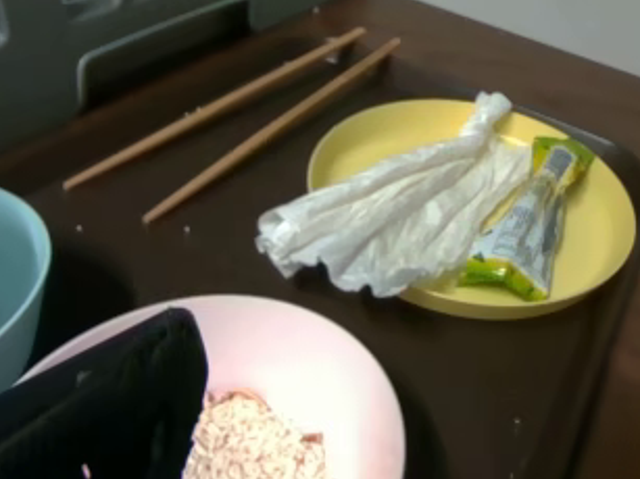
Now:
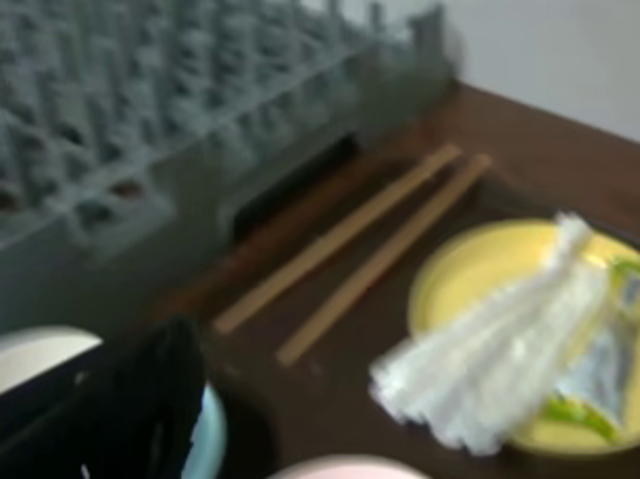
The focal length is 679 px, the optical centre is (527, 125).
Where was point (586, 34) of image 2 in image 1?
out of view
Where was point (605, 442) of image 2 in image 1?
[529, 302]
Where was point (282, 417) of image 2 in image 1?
[139, 273]
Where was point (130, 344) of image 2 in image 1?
on the gripper
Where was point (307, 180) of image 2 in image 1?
[186, 48]
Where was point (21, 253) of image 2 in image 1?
out of view
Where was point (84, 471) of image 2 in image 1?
on the gripper
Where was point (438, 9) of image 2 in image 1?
out of view
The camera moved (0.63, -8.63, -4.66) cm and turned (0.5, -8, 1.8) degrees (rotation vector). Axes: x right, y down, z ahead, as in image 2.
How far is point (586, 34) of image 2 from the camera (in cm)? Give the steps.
Match in image 1: out of view, so can't triangulate
Estimated depth ~ 65.2 cm
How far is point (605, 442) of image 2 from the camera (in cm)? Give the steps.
Match in image 1: (529, 302)
Lens distortion: small
With the camera's turn undone = (529, 302) rotated by (-0.5, 8, -1.8) degrees = (630, 309)
Shift in y = 309 - 442 = -133 px
Pixels from centre = 309 - 125 = 184 px
Depth = (focal length * move down - pixels from centre * move ahead) / shift = (679 * (-8.63) - 184 * (-4.66)) / (-133) = (-5859.77 - (-857.44)) / (-133) = -5002.33 / (-133) = 37.6 cm
